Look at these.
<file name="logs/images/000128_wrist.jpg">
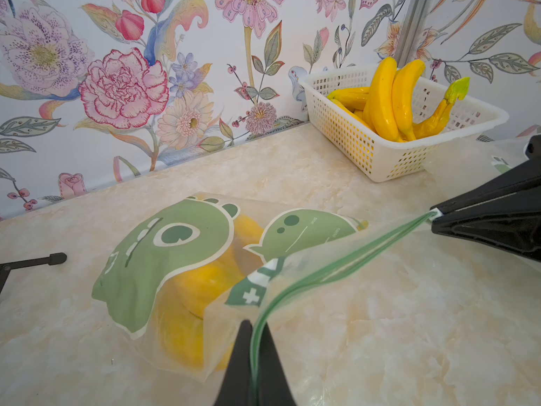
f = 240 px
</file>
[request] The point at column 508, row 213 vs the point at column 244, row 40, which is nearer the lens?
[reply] The point at column 508, row 213.
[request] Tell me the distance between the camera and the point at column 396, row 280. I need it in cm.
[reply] 33.5 centimetres.
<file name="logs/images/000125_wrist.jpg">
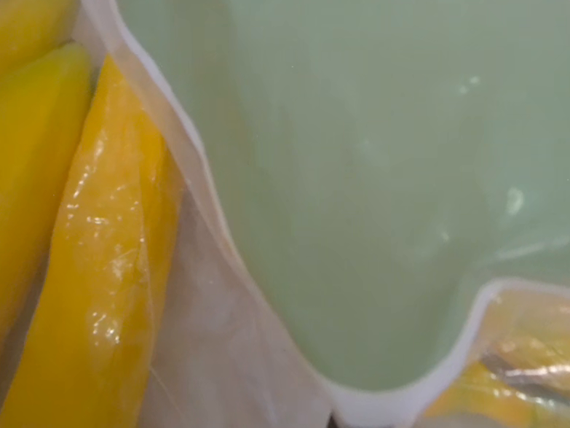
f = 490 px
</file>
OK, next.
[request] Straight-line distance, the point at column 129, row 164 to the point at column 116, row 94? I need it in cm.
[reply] 2.2 centimetres.
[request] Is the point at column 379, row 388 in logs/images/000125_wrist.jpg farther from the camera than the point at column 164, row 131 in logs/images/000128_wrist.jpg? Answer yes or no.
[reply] No.
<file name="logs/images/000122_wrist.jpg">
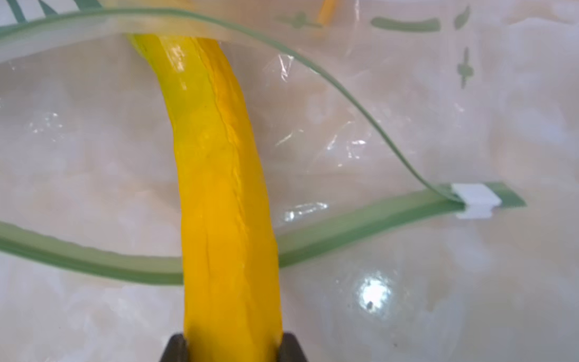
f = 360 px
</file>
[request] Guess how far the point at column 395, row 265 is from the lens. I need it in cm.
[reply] 15.3 centimetres.
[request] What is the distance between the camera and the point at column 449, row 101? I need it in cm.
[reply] 17.2 centimetres.
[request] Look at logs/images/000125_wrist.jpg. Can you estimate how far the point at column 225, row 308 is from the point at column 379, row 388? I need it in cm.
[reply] 6.3 centimetres.
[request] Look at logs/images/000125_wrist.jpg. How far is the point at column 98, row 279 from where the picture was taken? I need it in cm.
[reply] 14.9 centimetres.
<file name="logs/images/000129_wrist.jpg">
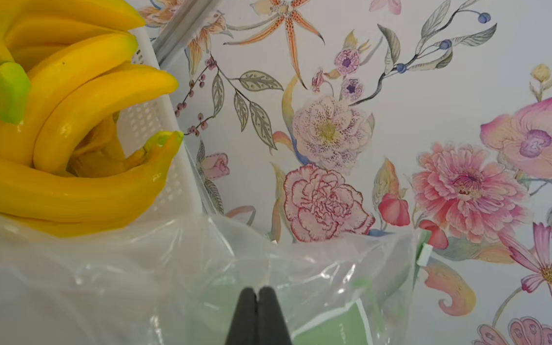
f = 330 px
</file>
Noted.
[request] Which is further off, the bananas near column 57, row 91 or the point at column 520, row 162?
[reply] The point at column 520, row 162.
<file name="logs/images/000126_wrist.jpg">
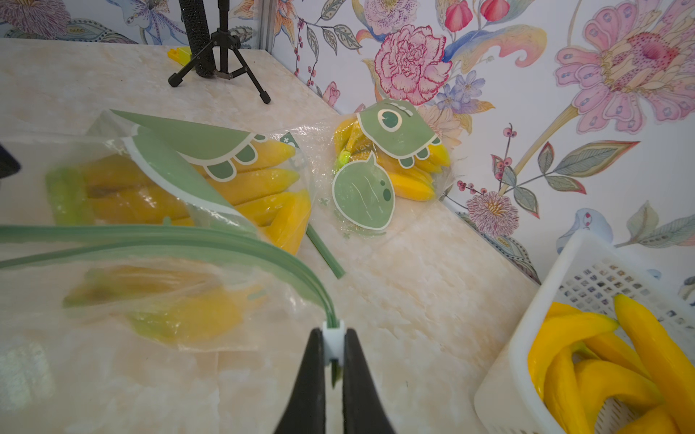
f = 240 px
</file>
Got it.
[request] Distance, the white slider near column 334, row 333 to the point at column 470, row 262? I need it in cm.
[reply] 38.8 centimetres.
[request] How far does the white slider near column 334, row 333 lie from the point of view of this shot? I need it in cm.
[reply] 8.9 centimetres.
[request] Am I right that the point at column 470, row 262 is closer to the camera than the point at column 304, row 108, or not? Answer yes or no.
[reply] Yes.
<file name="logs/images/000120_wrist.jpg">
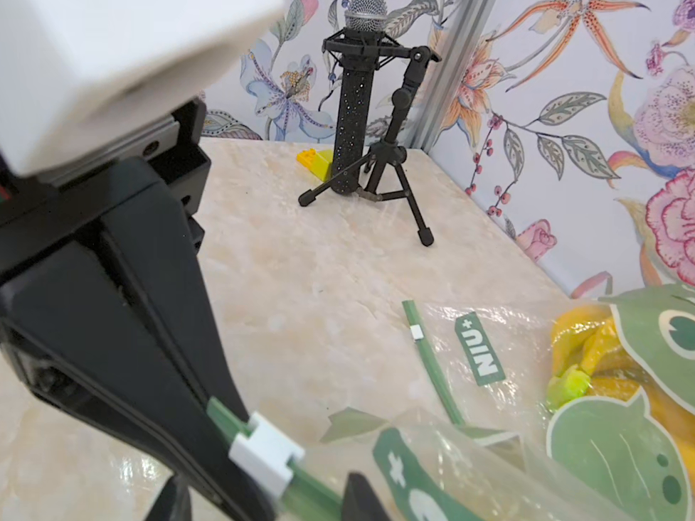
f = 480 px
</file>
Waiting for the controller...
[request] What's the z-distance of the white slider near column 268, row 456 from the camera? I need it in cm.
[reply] 10.5 centimetres.
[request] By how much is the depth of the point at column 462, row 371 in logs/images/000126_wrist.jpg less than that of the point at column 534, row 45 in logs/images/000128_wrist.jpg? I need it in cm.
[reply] 23.8 centimetres.
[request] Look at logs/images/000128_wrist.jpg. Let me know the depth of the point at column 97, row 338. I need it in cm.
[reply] 27.6 centimetres.
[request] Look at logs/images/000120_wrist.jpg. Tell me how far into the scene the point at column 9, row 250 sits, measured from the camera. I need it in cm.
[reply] 9.0 centimetres.
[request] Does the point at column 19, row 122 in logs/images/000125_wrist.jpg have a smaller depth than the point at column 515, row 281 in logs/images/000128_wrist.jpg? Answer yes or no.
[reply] Yes.
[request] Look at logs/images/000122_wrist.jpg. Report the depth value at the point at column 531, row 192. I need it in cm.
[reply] 15.9 centimetres.
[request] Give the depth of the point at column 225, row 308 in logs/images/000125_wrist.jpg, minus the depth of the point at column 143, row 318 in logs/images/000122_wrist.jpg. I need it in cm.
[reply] 3.1 centimetres.
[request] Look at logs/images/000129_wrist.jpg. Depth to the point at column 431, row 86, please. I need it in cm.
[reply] 42.3 centimetres.
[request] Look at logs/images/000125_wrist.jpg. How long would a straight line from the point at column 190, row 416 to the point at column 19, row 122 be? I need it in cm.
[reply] 10.0 centimetres.
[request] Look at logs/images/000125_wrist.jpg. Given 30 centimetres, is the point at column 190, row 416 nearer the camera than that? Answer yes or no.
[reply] Yes.
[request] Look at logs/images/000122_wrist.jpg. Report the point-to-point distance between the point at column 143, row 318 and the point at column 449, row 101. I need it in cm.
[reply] 16.5 centimetres.
